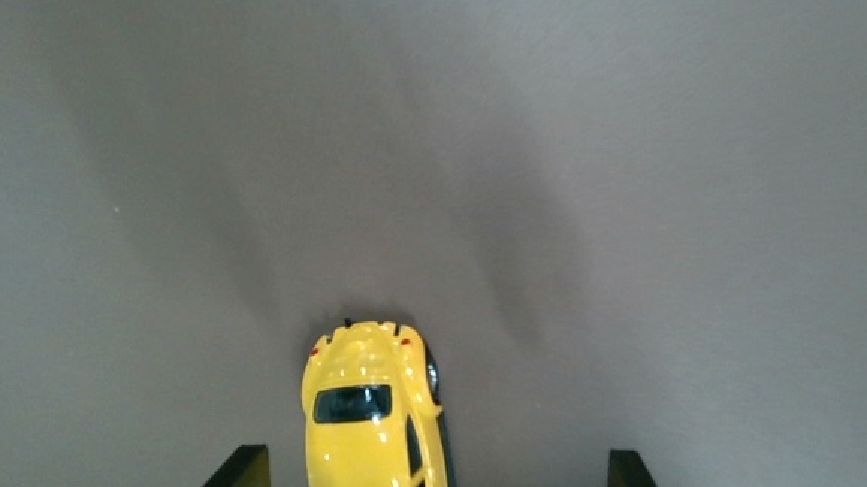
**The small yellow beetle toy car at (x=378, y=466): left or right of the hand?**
Left

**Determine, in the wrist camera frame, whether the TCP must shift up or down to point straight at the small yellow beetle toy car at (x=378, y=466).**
Down

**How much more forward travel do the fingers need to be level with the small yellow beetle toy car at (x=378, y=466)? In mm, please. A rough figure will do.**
19 mm

